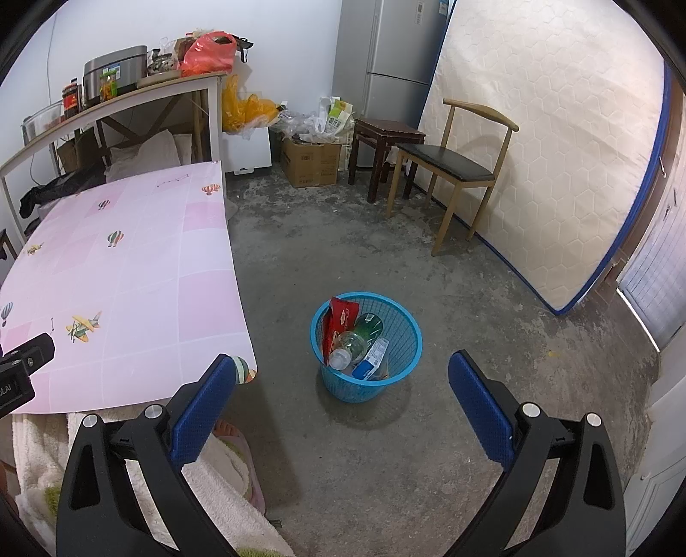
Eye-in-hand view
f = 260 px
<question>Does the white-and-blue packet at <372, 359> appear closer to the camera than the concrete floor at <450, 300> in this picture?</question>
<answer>yes</answer>
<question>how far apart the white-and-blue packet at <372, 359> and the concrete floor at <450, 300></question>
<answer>Just about 57.0 centimeters.</answer>
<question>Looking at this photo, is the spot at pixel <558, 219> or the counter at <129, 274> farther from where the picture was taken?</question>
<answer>The spot at pixel <558, 219> is the farther one.</answer>
